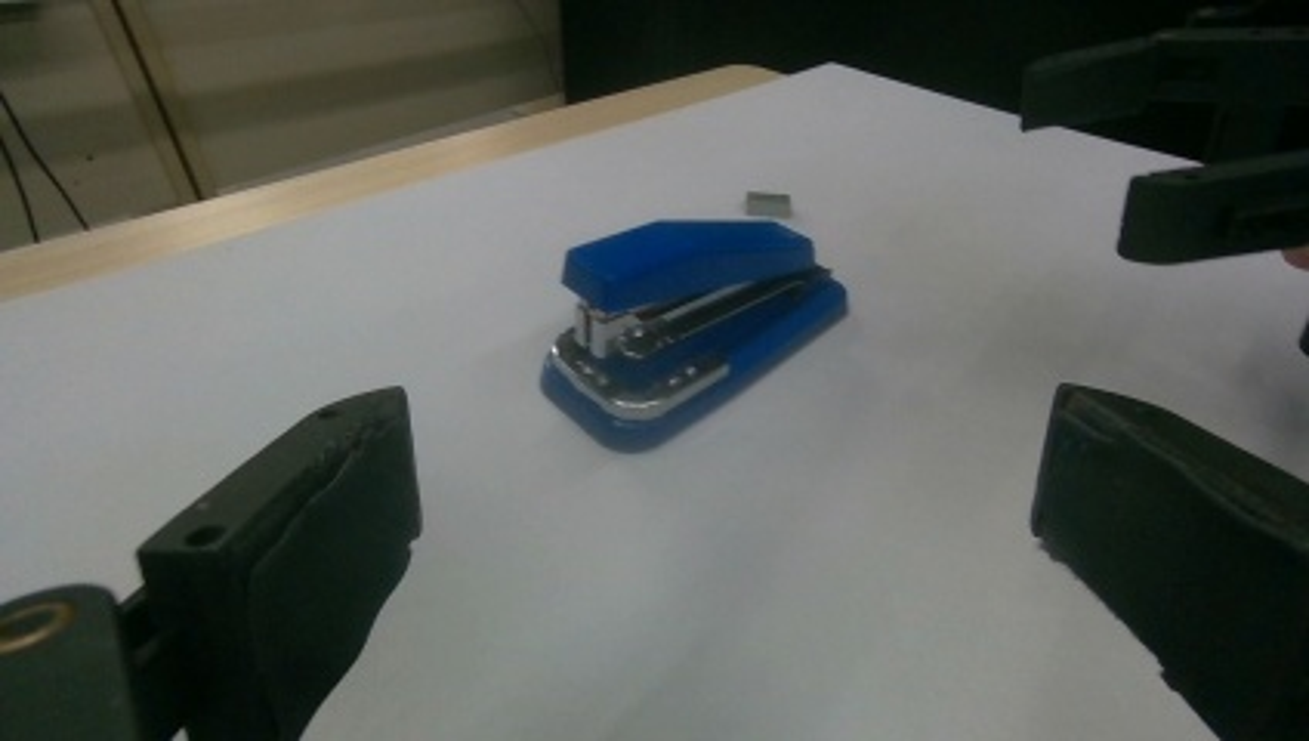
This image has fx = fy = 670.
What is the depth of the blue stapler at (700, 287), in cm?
26.3
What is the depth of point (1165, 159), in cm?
45.8
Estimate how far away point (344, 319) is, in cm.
27.5
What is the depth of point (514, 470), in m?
0.22
